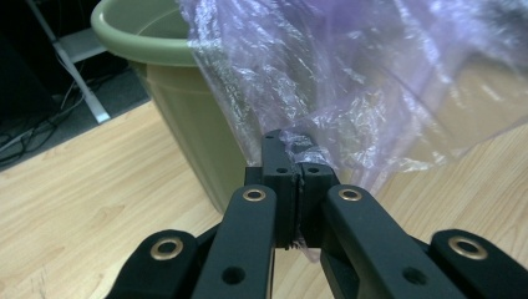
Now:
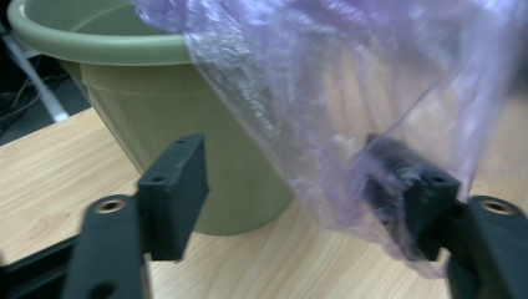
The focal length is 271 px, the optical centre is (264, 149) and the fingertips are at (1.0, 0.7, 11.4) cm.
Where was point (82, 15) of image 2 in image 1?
[145, 20]
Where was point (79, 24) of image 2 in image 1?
[142, 28]
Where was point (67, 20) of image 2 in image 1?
[134, 24]
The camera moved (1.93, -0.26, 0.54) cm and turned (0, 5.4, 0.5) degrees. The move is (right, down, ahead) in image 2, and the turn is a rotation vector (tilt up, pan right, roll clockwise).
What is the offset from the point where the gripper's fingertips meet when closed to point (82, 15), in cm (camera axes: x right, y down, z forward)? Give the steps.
Match in image 1: (145, 20)
Lens distortion: small
Without the rotation = (145, 20) rotated by (0, -5.4, -0.5) degrees = (112, 15)
Shift in x = 112 - 82 = 30 px
Pixels from centre = 112 - 264 = -152 px
Depth = (focal length * move right - pixels from centre * move ahead) / shift = (271 * 1.93 - (-152) * 0.54) / 30 = (523.03 - (-82.08)) / 30 = 605.11 / 30 = 20.2 cm
Right of the camera: about -13.7 cm
Down from the camera: about -10.1 cm
From the fingertips = (right, down, depth) - fingertips = (-13.7, -10.1, 20.2) - (1.0, 0.7, 11.4) = (-14.7, -10.8, 8.8) cm
If I closed now, would that point be between the fingertips? no
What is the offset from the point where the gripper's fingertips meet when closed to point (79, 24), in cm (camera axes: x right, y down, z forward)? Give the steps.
Match in image 1: (142, 28)
Lens distortion: small
Without the rotation = (142, 28) rotated by (0, -5.4, -0.5) degrees = (109, 23)
Shift in x = 109 - 79 = 30 px
Pixels from centre = 109 - 264 = -155 px
Depth = (focal length * move right - pixels from centre * move ahead) / shift = (271 * 1.93 - (-155) * 0.54) / 30 = (523.03 - (-83.7)) / 30 = 606.73 / 30 = 20.2 cm
Right of the camera: about -14.0 cm
Down from the camera: about -9.5 cm
From the fingertips = (right, down, depth) - fingertips = (-14.0, -9.5, 20.2) - (1.0, 0.7, 11.4) = (-15.0, -10.2, 8.8) cm
If I closed now, would that point be between the fingertips? no
